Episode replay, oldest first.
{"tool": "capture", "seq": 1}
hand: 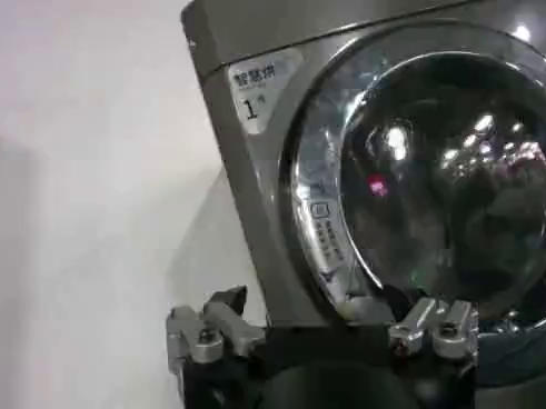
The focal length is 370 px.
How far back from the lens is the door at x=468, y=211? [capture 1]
604 millimeters.

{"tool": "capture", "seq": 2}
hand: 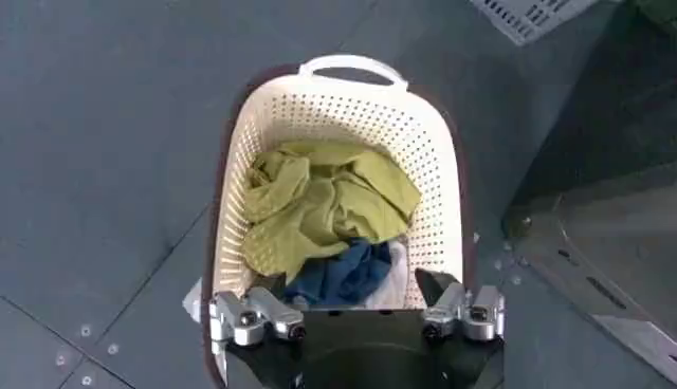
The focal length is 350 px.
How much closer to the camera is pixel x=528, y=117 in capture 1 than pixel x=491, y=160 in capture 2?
112 millimeters.

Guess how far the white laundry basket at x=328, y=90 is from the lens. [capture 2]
464 millimeters.

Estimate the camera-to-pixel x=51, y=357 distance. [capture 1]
1083 millimeters.

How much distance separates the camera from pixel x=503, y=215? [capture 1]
599 millimeters.

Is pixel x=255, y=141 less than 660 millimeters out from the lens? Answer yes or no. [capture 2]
Yes.

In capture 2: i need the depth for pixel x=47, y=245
518 millimeters.

